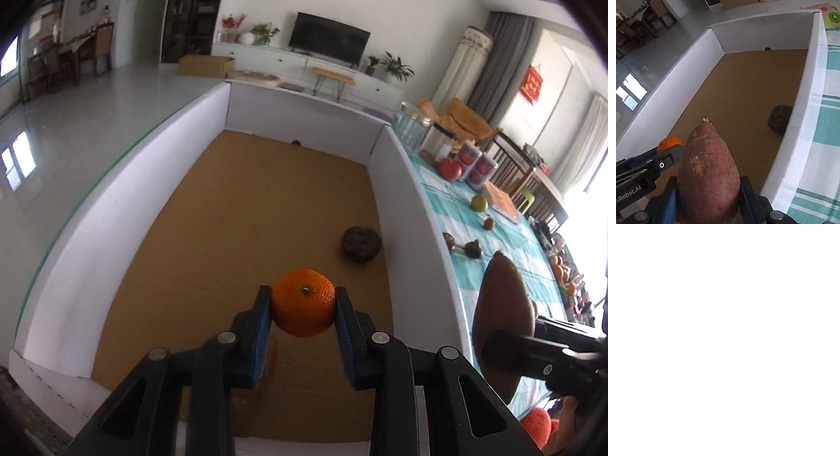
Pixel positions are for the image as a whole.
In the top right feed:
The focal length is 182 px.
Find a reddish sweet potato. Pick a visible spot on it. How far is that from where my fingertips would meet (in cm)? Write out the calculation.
Where the fingertips would meet: pixel (709, 184), depth ≈ 12.9 cm
Reddish sweet potato: pixel (708, 185), depth ≈ 9.4 cm
Forward = object depth − fingertip depth = 9.4 − 12.9 = -3.5 cm
Right of the fingertips ≈ -0.1 cm
Down from the fingertips ≈ -1.0 cm
Straight-line distance = √(forward² + right² + down²) = √((-3.5)² + (-0.1)² + (-1.0)²) = 3.6 cm
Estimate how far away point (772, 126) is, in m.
0.259
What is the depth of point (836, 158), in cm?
20.9
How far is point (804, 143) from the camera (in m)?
0.196
